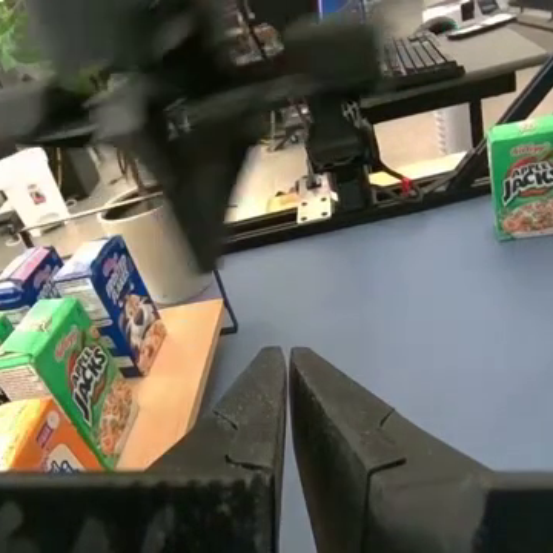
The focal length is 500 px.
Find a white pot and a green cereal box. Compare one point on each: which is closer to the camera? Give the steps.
White pot: at (142, 221), depth ≈ 58.9 cm
Green cereal box: at (532, 145), depth ≈ 49.9 cm
Comparison: 49.9 < 58.9
Closer: green cereal box
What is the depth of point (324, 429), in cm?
7.4
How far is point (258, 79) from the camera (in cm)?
21.3
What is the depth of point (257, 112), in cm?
21.3
